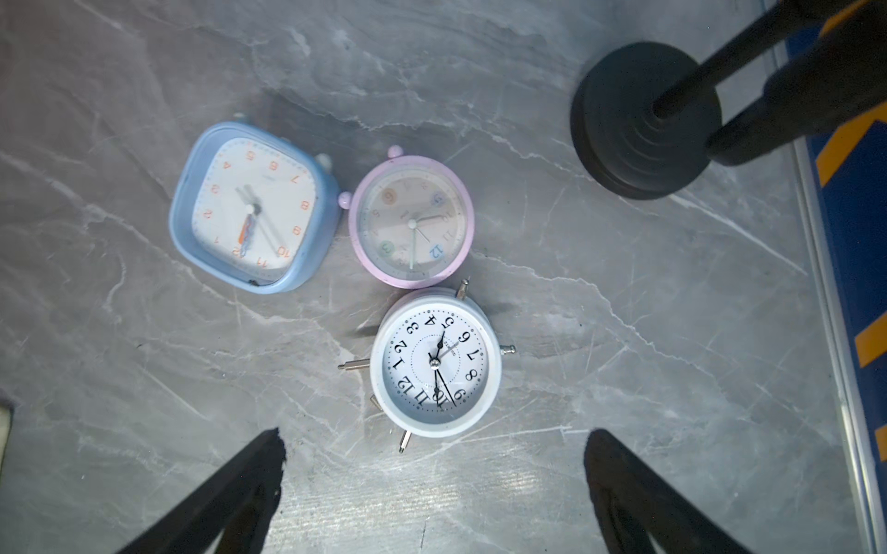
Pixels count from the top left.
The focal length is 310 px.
For someone standing behind the camera and facing the same way, is the blue square clock at 254,212 to their right or left of the pink clock at 411,210? -> left
Would a right-to-left scan of this photo reach the white alarm clock at 435,358 before the blue square clock at 254,212? -> yes
